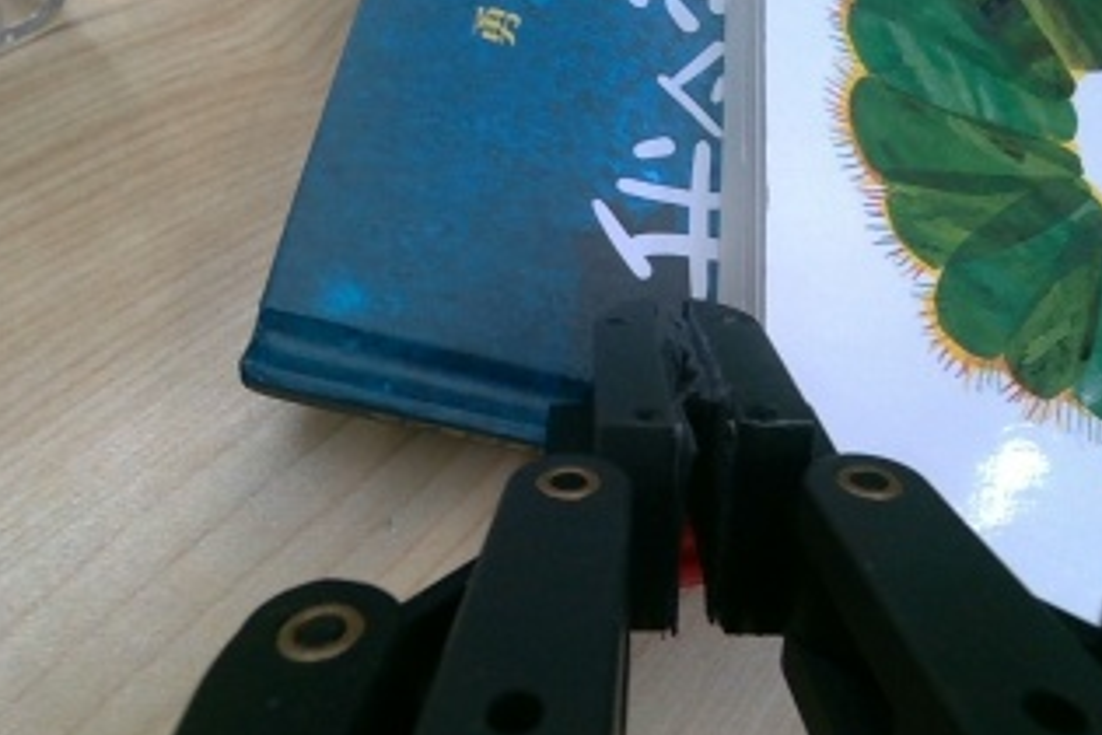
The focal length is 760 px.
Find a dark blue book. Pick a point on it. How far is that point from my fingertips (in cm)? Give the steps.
Where the fingertips would meet: at (662, 367), depth: about 11.2 cm
Dark blue book: at (505, 204), depth: about 11.8 cm
Ahead = object depth - fingertip depth = 11.8 - 11.2 = 0.6 cm
Right of the fingertips: about -2.4 cm
Down from the fingertips: about -2.5 cm
Total distance = sqrt(ahead^2 + right^2 + down^2) = sqrt(0.6^2 + (-2.4)^2 + (-2.5)^2) = 3.5 cm
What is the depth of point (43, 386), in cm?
12.1
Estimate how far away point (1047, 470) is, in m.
0.108
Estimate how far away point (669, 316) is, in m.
0.116
